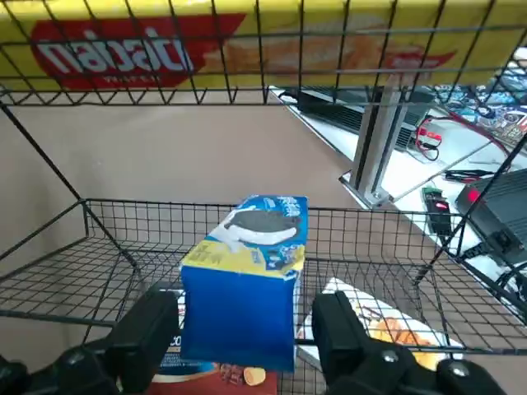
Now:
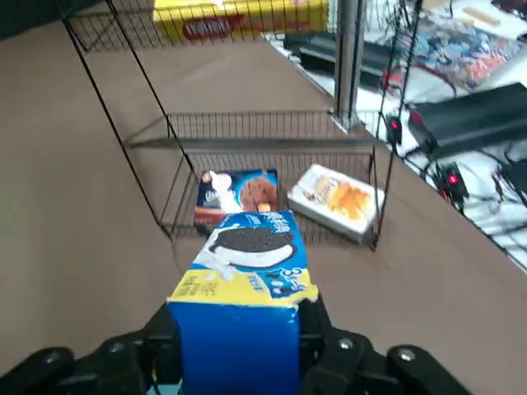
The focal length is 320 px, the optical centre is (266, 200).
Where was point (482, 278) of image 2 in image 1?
out of view
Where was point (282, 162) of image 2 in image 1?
hidden
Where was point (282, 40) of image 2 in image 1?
hidden
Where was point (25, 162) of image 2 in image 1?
out of view
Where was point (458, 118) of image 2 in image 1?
out of view
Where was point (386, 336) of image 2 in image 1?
out of view
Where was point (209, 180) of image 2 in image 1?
hidden
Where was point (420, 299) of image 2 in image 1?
out of view
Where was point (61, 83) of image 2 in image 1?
out of view
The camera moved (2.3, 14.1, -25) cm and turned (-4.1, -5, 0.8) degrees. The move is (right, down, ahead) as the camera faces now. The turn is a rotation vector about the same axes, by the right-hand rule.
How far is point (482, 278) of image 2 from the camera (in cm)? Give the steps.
Match in image 1: out of view, so can't triangulate
Depth ≈ 52.1 cm
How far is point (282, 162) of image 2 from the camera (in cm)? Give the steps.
Match in image 1: hidden, so can't triangulate
Depth ≈ 72.0 cm
